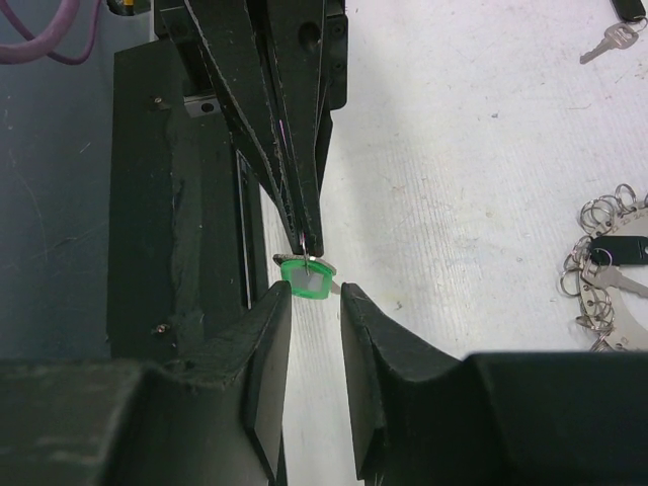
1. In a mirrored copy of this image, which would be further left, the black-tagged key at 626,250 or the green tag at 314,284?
the black-tagged key
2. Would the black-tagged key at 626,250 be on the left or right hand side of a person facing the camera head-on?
left
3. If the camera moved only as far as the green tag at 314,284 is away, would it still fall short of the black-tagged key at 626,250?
yes
